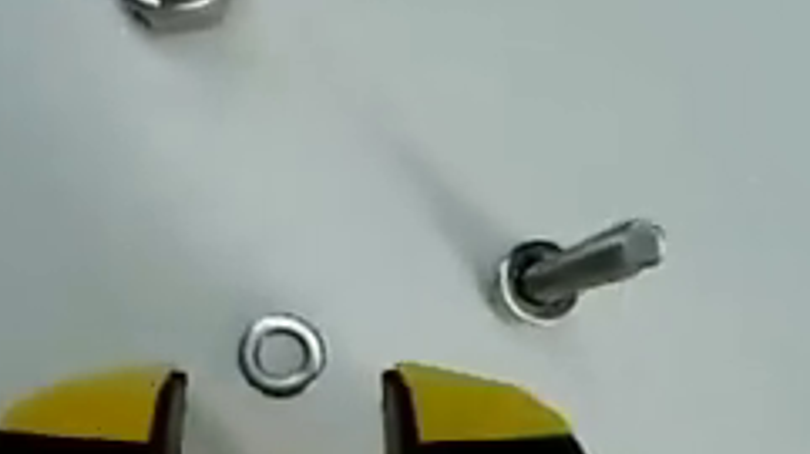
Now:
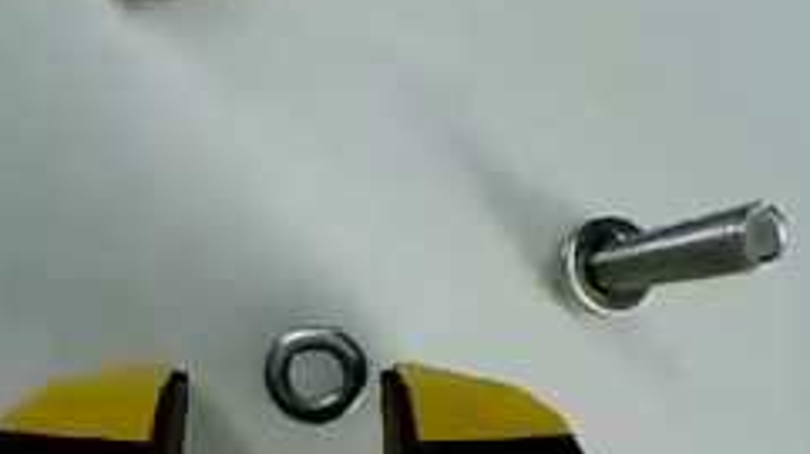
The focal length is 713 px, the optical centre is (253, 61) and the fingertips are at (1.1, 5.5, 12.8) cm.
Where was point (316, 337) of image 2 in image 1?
[284, 324]
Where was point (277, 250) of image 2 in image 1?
[258, 262]
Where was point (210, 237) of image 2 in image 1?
[201, 240]
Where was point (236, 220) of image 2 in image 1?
[225, 235]
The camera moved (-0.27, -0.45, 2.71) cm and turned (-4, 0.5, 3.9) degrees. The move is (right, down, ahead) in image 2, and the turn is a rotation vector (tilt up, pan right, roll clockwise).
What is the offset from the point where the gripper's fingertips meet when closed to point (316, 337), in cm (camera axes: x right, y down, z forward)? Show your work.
Same point in image 1: (284, 324)
Lens distortion: small
Without the rotation = (284, 324) rotated by (4, -0.5, -3.9) degrees = (293, 266)
Disparity in y = 266 - 337 = -71 px
Pixels from centre = 266 - 61 = 205 px
Depth = (focal length * move down - pixels from centre * move ahead) / disparity = (713 * (-0.45) - 205 * 2.71) / (-71) = (-320.85 - 555.55) / (-71) = -876.4 / (-71) = 12.3 cm
Right of the camera: about 1.2 cm
Down from the camera: about 5.1 cm
Offset = (right, down, depth) - fingertips = (1.2, 5.1, 12.3) - (1.1, 5.5, 12.8) = (0.1, -0.4, -0.5) cm
Between the fingers? yes
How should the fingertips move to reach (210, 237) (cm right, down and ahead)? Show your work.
Same point in image 1: (201, 240)
Lens distortion: small
Without the rotation = (201, 240) rotated by (4, -0.5, -3.9) degrees = (206, 191)
Disparity in y = 191 - 237 = -46 px
Pixels from centre = 191 - 61 = 130 px
Depth = (focal length * move down - pixels from centre * move ahead) / disparity = (713 * (-0.45) - 130 * 2.71) / (-46) = (-320.85 - 352.3) / (-46) = -673.15 / (-46) = 14.6 cm
Right of the camera = (x - centre x) * depth / focal length = (210 - 253) * 14.6 / 713 = -0.9 cm
Down from the camera = (y - centre y) * depth / focal length = (237 - 61) * 14.6 / 713 = 3.6 cm
Offset = (right, down, depth) - fingertips = (-0.9, 3.6, 14.6) - (1.1, 5.5, 12.8) = (-2.0, -1.9, 1.8) cm
Between the fingers? no
